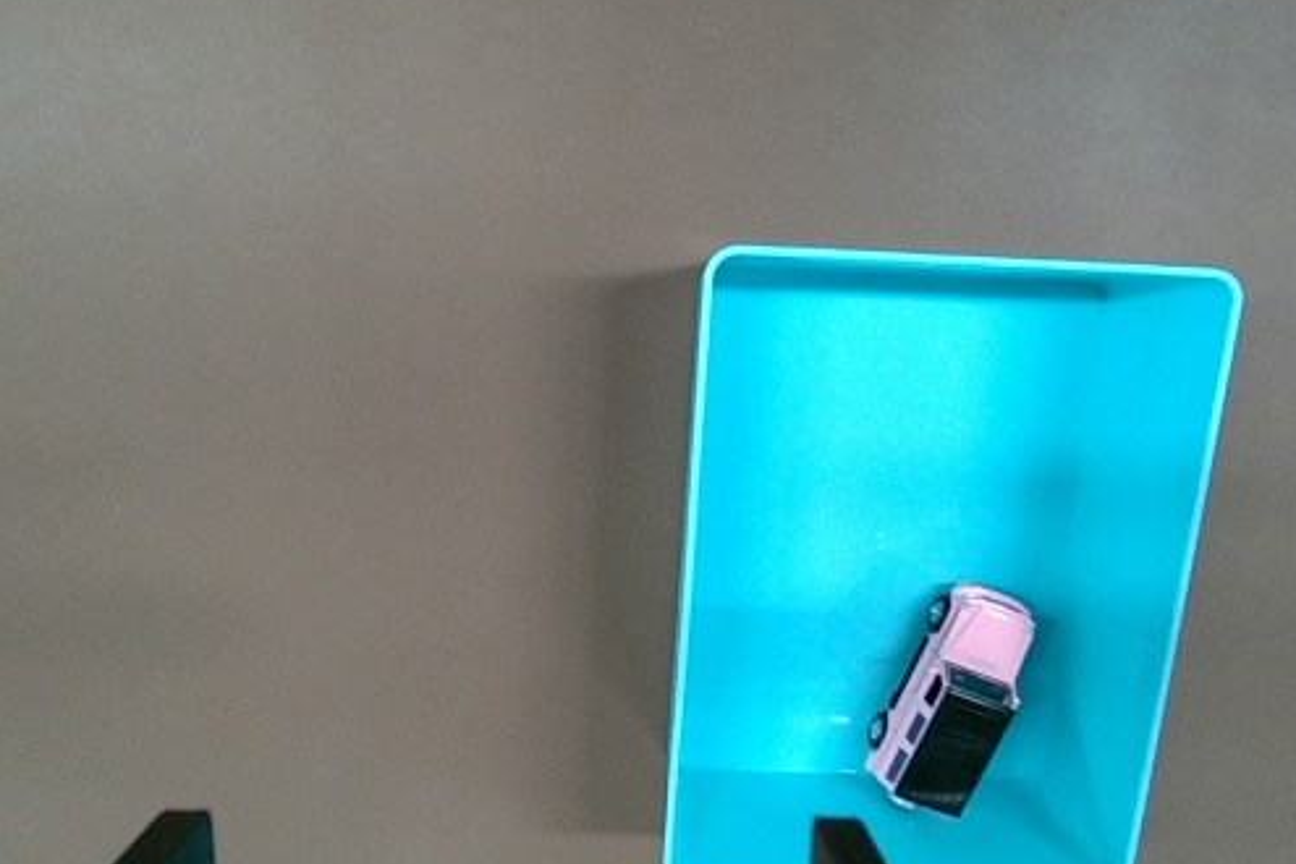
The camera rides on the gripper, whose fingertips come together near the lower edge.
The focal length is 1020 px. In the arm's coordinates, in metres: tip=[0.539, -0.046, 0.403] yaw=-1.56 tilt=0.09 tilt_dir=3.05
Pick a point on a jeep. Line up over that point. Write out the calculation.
Jeep: at (949, 697)
Going straight down, the gripper lands at: (569, 435)
Offset right in the picture ~ 0.193 m
Offset up in the picture ~ -0.129 m
Picture right, in the arm's axes = (cos(yaw), sin(yaw)) = (cos(-1.56), sin(-1.56)) = (0.011, -1.000)
Picture up, in the arm's axes = (-sin(yaw), cos(yaw)) = (1.000, 0.011)
Move = offset right * picture right + offset up * picture up = 0.193 * (0.011, -1.000) + (-0.129) * (1.000, 0.011) = (-0.127, -0.194) m
Goal = tip + move = (0.539, -0.046) + (-0.127, -0.194) = (0.412, -0.240) m
Distance to move = sqrt((-0.127)**2 + (-0.194)**2) = 0.232 m
Already lined up (within 0.02 m)? 0.232 >= 0.02, so no
